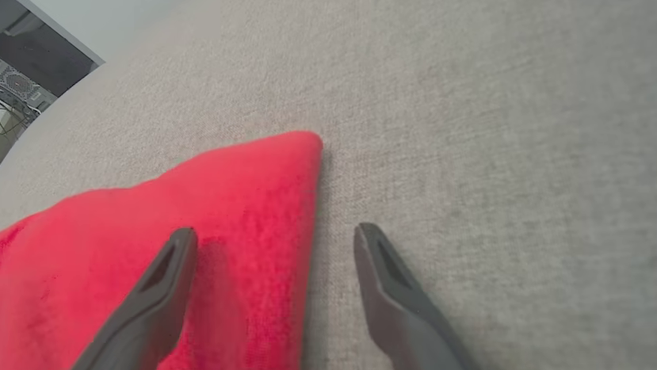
Please tell me whether pixel (117, 368) or pixel (575, 144) is farther from the camera. Answer: pixel (575, 144)
Which object lies further away from the lens, pixel (466, 82) or pixel (154, 8)? Answer: pixel (154, 8)
How much more distant than pixel (593, 259) is pixel (66, 58) (mm)? Digits only. Answer: 901
